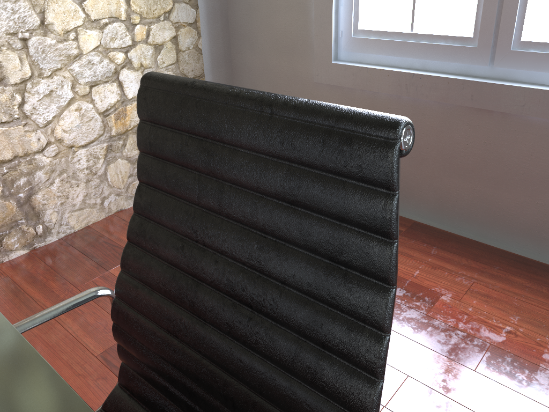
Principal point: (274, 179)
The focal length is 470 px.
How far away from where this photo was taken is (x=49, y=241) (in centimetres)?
221

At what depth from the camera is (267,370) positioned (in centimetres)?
60

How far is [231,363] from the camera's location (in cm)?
63

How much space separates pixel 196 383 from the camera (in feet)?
2.25

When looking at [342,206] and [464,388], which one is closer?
[342,206]

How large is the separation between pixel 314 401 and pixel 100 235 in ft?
6.32

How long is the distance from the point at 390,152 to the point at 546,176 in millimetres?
1720

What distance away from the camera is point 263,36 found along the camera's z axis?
2.61 m

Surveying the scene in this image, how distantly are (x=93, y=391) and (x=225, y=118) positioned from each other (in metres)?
1.21

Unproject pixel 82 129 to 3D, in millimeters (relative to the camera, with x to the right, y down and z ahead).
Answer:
(-895, -235, 2210)

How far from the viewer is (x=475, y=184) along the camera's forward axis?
209 cm

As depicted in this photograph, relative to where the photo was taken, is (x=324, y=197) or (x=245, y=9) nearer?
(x=324, y=197)

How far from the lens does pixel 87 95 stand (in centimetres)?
219

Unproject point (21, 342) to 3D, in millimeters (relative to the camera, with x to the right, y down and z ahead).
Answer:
(-325, 209, 610)

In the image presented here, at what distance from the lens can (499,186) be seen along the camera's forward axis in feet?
6.61

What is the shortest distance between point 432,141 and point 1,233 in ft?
6.37

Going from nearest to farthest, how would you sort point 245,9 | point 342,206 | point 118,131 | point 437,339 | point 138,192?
1. point 342,206
2. point 138,192
3. point 437,339
4. point 118,131
5. point 245,9

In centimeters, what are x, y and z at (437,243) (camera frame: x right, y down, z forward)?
(72, 28, 210)

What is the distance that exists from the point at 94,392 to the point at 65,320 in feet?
1.29

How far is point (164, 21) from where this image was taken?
7.82 feet

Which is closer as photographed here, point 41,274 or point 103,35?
point 41,274

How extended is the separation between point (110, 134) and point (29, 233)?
581mm

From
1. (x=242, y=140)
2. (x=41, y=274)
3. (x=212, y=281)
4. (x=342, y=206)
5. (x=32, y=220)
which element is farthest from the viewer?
(x=32, y=220)
